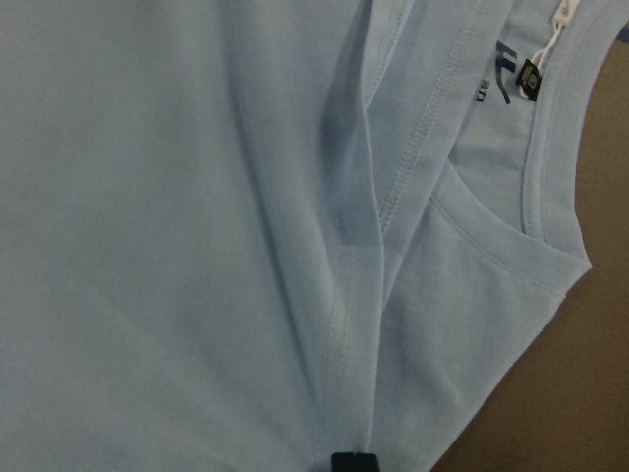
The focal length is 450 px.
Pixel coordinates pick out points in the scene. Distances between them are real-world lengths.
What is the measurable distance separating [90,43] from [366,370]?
0.668 ft

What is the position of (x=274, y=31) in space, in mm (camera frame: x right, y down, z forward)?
(-21, -103, 231)

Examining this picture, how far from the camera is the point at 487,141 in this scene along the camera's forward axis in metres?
0.22

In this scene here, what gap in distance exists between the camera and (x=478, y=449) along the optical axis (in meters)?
0.18

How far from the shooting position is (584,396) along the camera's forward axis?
0.19 m

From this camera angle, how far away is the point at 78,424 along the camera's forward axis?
173 millimetres

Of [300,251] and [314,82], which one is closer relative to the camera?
[300,251]

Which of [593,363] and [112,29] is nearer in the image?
[593,363]

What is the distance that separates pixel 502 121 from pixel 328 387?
152 mm

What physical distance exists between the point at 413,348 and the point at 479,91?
13.1 centimetres

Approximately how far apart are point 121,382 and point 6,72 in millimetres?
161

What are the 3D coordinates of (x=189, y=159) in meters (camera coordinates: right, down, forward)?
(-0.059, -0.035, 0.210)

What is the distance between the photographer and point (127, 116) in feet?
0.71

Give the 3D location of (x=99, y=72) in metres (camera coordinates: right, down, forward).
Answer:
(-0.105, -0.079, 0.222)

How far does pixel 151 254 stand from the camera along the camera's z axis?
0.20 meters

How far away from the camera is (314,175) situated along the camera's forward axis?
211mm

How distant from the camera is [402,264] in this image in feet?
0.67

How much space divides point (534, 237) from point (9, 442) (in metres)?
0.23

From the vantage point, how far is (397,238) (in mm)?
206

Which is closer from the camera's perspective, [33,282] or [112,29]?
[33,282]

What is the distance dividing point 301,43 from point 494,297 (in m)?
0.15
